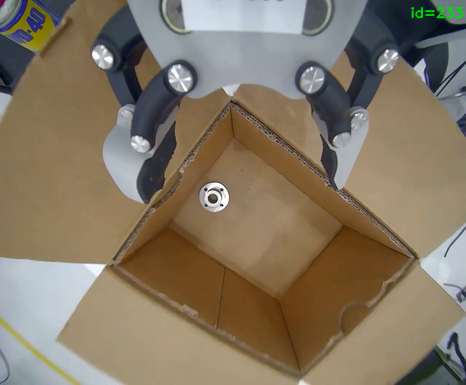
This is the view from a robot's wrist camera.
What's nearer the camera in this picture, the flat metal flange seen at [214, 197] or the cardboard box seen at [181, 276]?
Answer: That's the cardboard box.
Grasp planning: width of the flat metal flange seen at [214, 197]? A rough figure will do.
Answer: roughly 58 millimetres
